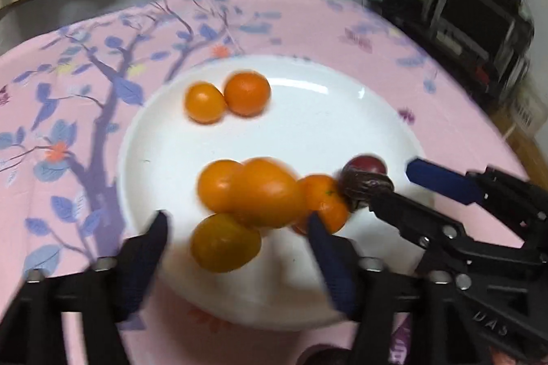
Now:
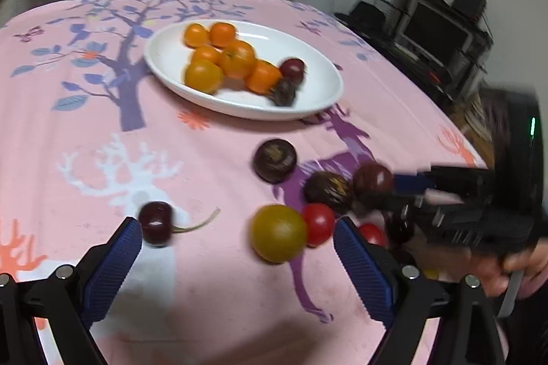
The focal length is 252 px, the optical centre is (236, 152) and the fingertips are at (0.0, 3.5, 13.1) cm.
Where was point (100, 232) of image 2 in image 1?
out of view
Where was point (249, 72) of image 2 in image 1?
[299, 216]
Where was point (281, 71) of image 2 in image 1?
[348, 194]
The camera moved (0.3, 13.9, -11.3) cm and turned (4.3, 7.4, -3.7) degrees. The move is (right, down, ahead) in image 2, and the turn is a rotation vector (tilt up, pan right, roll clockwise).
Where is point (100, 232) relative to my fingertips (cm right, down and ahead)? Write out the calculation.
Match in image 1: out of view, so can't triangulate
Depth ~ 14.8 cm
Right of the camera ~ -9.3 cm
Down from the camera ~ 5.5 cm
From the fingertips = (right, down, depth) - fingertips = (-9.3, 5.5, 14.8) - (0.0, 3.5, 13.1) = (-9.3, 2.0, 1.7) cm
Is that point where the fingertips would close? no
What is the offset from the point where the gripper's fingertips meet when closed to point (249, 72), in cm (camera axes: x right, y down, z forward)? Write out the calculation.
Match in image 1: (299, 216)
Lens distortion: small
Corrected for the turn = (299, 216) rotated by (-4.3, -7.4, 3.7) degrees = (262, 238)
Disparity in y = 238 - 72 = 166 px
Pixels from centre = 238 - 152 = 86 px
Depth = (focal length * move down - pixels from centre * move ahead) / disparity = (252 * 13.9 - 86 * (-11.3)) / 166 = (3502.8 - (-971.8)) / 166 = 4474.6 / 166 = 27.0 cm
Right of the camera ~ 1.4 cm
Down from the camera ~ -8.9 cm
From the fingertips = (right, down, depth) - fingertips = (1.4, -8.9, 27.0) - (0.0, 3.5, 13.1) = (1.4, -12.4, 13.9) cm
Is that point where the fingertips would close? no
